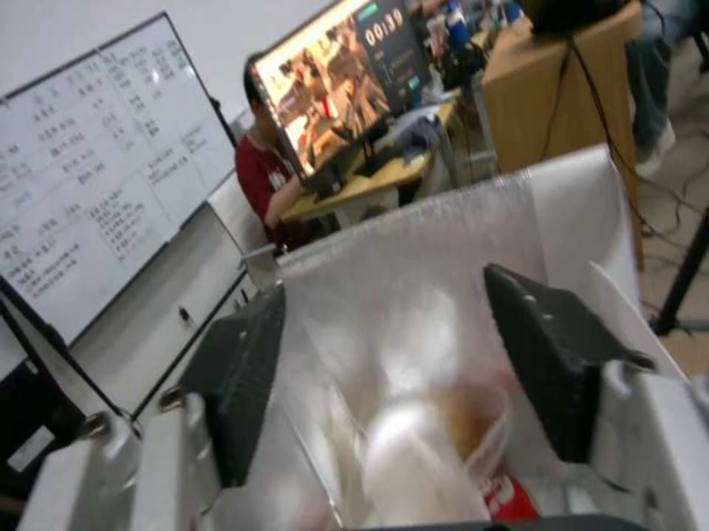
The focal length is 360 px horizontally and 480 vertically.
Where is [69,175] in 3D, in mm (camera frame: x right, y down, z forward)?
(-1444, -366, 1790)

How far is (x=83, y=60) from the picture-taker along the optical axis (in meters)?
1.818

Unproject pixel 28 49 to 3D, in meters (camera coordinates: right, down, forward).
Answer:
(-1.541, -0.794, 1.672)

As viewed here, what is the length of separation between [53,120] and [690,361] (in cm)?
272.8

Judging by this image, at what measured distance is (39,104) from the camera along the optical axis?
1.707m

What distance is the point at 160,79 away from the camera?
6.805 feet

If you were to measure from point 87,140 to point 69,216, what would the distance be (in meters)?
0.311

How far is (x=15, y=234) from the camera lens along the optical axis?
5.412ft

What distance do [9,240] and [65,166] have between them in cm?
35.2

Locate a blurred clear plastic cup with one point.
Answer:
(436, 442)

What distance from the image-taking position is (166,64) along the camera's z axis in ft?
6.872

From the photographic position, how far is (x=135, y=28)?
197.6 cm

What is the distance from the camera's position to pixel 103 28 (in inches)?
73.74

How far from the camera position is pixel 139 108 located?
6.588ft

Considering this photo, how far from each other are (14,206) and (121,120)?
0.583 meters
